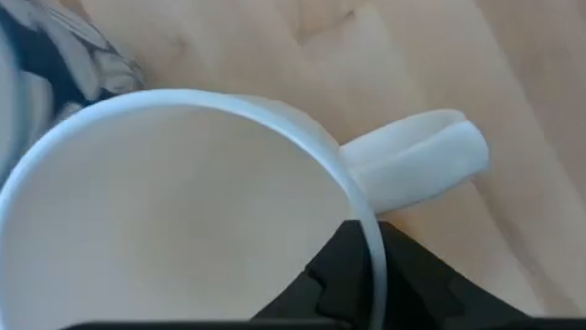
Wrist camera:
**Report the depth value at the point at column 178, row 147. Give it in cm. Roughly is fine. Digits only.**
12

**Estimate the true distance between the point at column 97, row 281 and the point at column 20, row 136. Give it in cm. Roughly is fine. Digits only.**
5

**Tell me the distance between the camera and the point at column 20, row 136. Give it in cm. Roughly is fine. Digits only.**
13

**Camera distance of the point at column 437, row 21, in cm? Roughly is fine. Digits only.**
21

